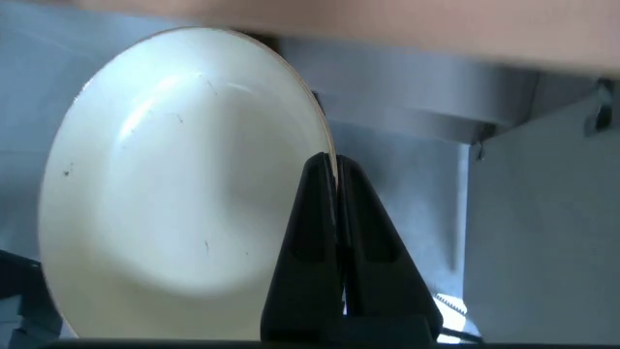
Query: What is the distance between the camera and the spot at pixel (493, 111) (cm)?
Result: approximately 44.4 centimeters
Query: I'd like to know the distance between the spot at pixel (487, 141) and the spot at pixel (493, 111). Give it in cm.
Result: approximately 15.9 centimeters
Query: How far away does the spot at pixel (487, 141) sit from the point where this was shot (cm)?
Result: approximately 58.3 centimeters
